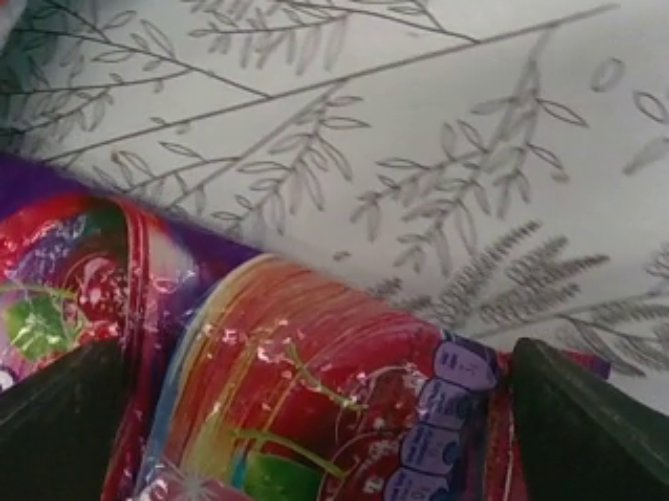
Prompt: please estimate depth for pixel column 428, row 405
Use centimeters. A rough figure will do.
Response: 14 centimeters

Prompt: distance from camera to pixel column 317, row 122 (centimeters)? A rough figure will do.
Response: 16 centimeters

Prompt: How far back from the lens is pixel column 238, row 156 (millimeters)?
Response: 162 millimeters

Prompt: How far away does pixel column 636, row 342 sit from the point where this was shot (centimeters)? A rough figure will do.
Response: 15 centimeters

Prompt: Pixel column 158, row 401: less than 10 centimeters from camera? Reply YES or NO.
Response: NO

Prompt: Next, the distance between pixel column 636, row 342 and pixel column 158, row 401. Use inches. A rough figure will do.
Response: 3 inches

